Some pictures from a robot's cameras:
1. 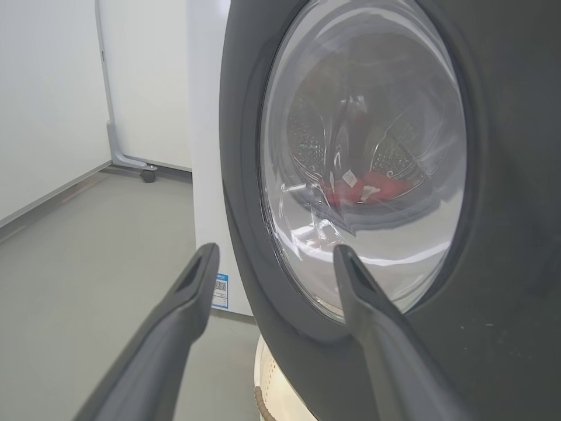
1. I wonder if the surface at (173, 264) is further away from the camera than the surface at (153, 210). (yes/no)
no
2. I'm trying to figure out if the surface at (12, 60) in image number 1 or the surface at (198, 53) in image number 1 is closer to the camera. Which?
surface at (198, 53) in image number 1
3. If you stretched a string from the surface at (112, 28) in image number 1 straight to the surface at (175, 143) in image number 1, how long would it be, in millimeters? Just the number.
422
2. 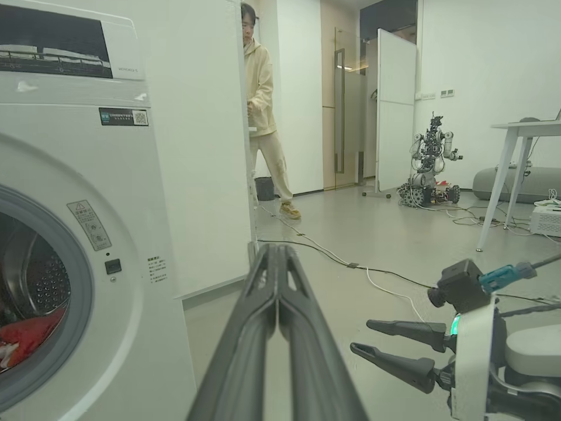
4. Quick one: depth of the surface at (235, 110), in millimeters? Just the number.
1121
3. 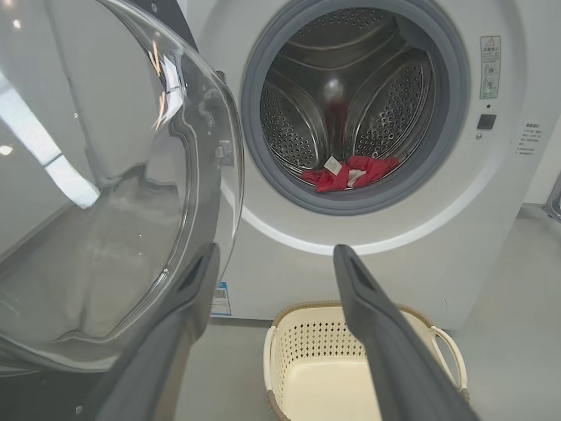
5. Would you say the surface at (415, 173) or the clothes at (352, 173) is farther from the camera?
clothes at (352, 173)
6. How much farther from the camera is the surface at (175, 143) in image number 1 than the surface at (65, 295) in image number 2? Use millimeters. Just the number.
643
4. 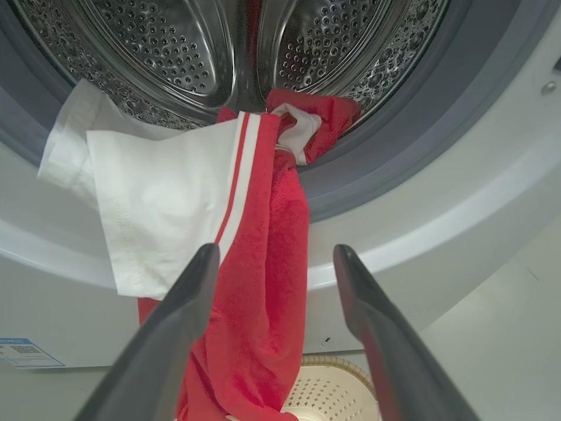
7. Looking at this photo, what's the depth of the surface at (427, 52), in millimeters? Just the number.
191
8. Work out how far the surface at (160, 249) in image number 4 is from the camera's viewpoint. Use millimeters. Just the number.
200
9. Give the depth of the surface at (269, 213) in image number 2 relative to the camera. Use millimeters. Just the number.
2778
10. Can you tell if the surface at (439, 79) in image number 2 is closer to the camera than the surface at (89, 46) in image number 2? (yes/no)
no
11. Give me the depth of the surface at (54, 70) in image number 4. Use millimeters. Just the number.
191
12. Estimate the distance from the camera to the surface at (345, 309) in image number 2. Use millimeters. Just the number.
1130
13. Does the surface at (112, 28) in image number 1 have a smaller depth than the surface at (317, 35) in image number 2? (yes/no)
yes
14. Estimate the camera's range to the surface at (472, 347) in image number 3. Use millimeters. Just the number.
586
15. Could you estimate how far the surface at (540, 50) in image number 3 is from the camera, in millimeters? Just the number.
337
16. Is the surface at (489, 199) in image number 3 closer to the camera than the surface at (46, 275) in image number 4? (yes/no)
no
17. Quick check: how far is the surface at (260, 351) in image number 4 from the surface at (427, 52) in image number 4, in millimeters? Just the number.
270
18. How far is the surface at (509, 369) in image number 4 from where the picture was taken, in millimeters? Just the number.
479
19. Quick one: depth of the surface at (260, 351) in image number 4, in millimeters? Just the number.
257
